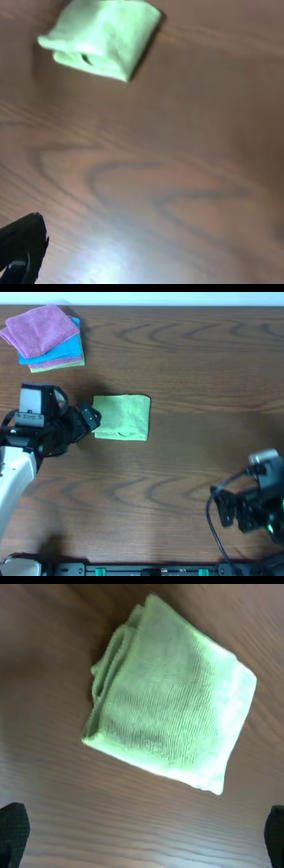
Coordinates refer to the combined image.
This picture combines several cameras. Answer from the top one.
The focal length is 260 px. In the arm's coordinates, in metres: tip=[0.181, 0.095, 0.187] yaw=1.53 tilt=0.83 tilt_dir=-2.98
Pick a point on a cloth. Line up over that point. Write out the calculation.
Cloth: pixel (103, 39)
Going straight down, the gripper lands at: (206, 240)
Gap right in the picture ≈ -0.118 m
Gap up in the picture ≈ 0.249 m
Picture right, in the arm's axes = (cos(yaw), sin(yaw)) = (cos(1.53), sin(1.53)) = (0.041, 0.999)
Picture up, in the arm's axes = (-sin(yaw), cos(yaw)) = (-0.999, 0.041)
Move = gap right × picture right + gap up × picture up = -0.118 × (0.041, 0.999) + 0.249 × (-0.999, 0.041) = (-0.254, -0.108) m
New position = tip + move = (0.181, 0.095) + (-0.254, -0.108) = (-0.073, -0.013) m
Distance to move = √((-0.254)² + (-0.108)²) = 0.276 m
Lined up already (within 0.02 m)? 0.276 ≥ 0.02, so no
